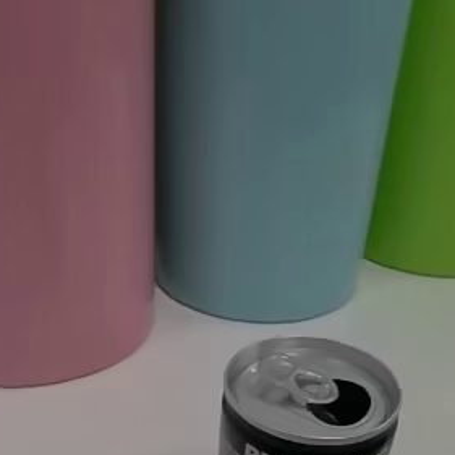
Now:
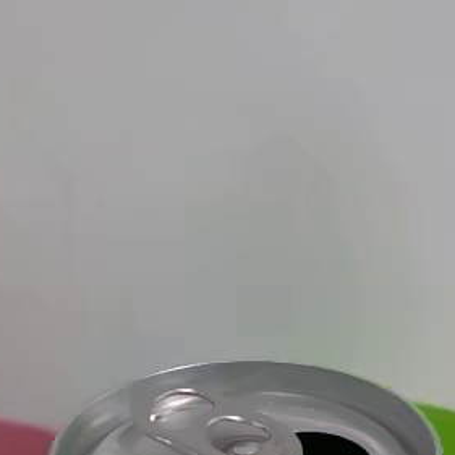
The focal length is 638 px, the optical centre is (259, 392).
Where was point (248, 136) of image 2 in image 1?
out of view
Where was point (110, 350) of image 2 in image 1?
out of view
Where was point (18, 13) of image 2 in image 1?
out of view
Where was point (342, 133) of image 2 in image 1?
out of view
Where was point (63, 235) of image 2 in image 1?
out of view
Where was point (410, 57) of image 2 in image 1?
out of view
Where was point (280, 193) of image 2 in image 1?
out of view
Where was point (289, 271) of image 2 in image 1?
out of view
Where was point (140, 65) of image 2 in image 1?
out of view
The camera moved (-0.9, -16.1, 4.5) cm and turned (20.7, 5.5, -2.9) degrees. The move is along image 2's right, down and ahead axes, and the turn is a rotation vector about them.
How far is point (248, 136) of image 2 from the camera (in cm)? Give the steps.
In image 1: out of view, so can't triangulate
Depth by eye ≈ 42.1 cm
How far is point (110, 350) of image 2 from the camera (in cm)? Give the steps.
In image 1: out of view, so can't triangulate
Depth by eye ≈ 41.1 cm
